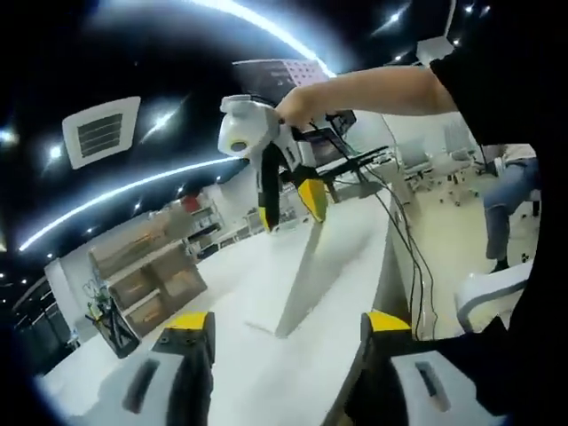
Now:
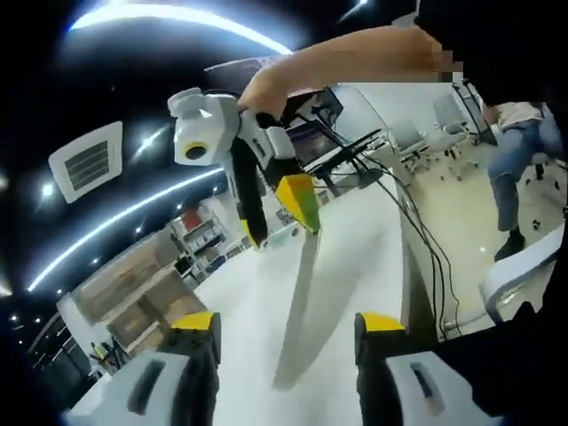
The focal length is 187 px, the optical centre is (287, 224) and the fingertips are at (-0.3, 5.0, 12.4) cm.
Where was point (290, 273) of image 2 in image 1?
[295, 255]
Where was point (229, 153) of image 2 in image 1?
[262, 152]
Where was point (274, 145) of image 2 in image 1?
[303, 155]
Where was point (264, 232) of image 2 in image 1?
[277, 220]
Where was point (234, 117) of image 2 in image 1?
[274, 126]
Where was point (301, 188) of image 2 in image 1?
[317, 191]
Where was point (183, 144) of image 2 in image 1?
[230, 138]
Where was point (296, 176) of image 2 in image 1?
[315, 181]
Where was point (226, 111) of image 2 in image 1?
[269, 120]
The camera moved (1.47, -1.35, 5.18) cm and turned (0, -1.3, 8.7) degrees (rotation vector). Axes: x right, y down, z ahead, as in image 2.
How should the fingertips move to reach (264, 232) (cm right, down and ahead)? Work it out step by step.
Match in image 1: (277, 220)
Lens distortion: too large to triangulate
Estimated depth ≈ 23.2 cm
Right of the camera = (x - centre x) · depth / focal length = (264 - 287) · 23.2 / 187 = -2.9 cm
Down from the camera = (y - centre y) · depth / focal length = (232 - 224) · 23.2 / 187 = 1.0 cm
From the fingertips = (right, down, depth) - fingertips = (-2.9, 1.0, 23.2) - (-0.3, 5.0, 12.4) = (-2.6, -4.0, 10.8) cm
Between the fingers? no
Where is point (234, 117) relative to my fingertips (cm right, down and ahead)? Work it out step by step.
Match in image 1: (274, 126)
Lens distortion: too large to triangulate
Estimated depth ≈ 15.8 cm
Right of the camera ≈ -5.3 cm
Down from the camera ≈ -10.6 cm
From the fingertips = (right, down, depth) - fingertips = (-5.3, -10.6, 15.8) - (-0.3, 5.0, 12.4) = (-5.0, -15.6, 3.4) cm
Between the fingers? no
